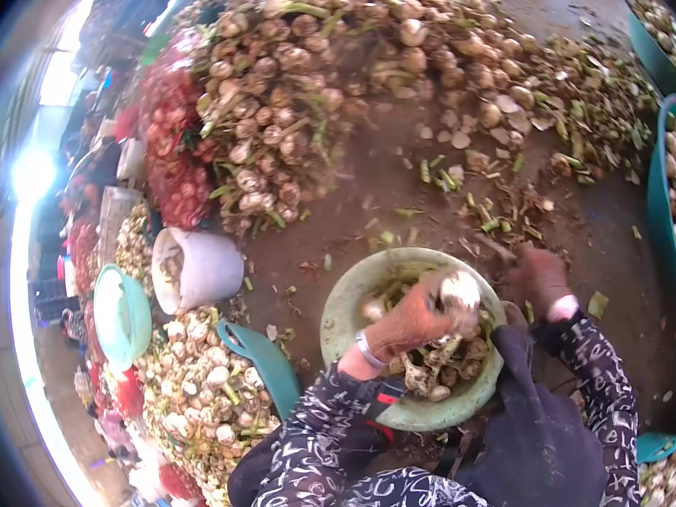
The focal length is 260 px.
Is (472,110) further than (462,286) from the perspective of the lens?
Yes

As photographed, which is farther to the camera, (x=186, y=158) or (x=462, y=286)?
(x=186, y=158)

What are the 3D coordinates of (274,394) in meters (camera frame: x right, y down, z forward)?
(-0.154, 0.317, 0.522)

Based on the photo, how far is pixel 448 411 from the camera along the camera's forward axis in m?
0.404

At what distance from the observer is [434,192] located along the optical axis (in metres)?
0.517

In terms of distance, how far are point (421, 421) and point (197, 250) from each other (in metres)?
0.682

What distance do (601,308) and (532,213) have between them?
264 mm

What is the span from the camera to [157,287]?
0.687 metres

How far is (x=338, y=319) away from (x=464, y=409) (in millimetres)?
309

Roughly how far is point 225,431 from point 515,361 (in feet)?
2.000

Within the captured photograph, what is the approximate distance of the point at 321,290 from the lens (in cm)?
65.3

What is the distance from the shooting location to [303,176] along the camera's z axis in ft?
1.921

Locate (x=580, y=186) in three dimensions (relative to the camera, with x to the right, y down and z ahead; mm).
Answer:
(484, -151, 345)

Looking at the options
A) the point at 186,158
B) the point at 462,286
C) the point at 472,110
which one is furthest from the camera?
the point at 186,158

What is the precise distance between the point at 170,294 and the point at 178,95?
594mm

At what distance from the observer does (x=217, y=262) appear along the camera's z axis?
2.261ft

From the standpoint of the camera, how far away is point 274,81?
1.477ft

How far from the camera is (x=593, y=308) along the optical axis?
0.325 metres

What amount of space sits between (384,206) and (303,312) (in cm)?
34.7

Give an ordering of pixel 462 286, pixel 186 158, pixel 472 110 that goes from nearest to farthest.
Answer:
pixel 462 286
pixel 472 110
pixel 186 158

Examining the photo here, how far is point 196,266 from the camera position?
62.4 cm

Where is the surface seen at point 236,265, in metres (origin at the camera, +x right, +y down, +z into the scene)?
(-0.316, 0.034, 0.763)
